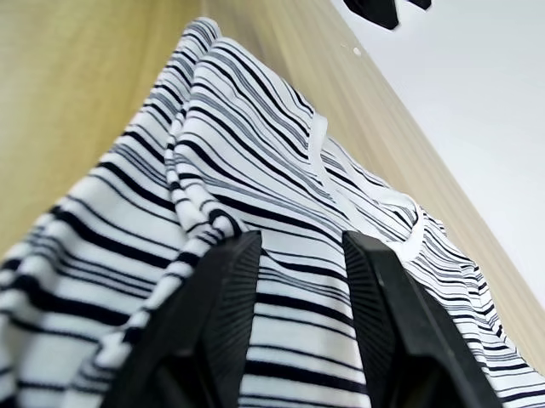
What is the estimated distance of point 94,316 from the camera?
8.1 centimetres

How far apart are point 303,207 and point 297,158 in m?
0.04

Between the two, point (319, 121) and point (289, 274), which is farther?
point (319, 121)

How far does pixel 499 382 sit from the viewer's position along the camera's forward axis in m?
0.21

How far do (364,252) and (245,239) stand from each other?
0.123 ft

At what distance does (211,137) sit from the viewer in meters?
0.13

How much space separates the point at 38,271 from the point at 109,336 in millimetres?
28

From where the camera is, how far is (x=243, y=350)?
0.08 m

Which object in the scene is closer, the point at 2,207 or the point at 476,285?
the point at 2,207

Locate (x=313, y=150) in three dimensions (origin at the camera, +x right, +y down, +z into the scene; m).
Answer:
(0.030, -0.050, 0.193)

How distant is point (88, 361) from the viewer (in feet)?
0.24

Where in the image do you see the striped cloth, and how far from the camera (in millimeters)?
(255, 170), 139 millimeters

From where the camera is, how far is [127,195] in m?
0.10

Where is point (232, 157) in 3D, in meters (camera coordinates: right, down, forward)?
(-0.021, -0.031, 0.132)

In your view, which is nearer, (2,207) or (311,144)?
(2,207)

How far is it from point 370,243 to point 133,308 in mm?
80

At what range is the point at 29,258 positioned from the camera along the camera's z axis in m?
0.07

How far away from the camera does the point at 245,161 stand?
138mm
